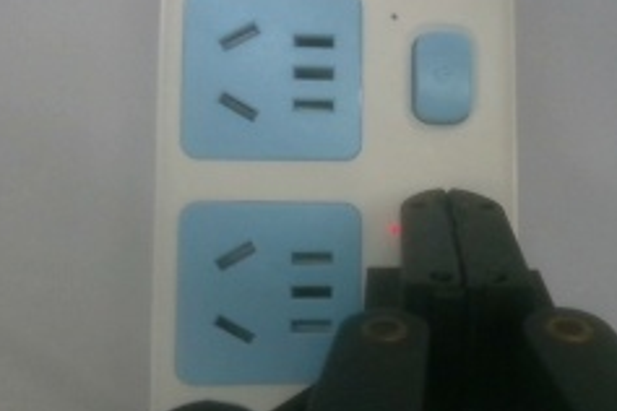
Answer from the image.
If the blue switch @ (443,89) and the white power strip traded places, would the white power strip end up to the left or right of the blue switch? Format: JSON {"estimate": "right"}
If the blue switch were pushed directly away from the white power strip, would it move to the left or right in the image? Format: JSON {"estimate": "right"}
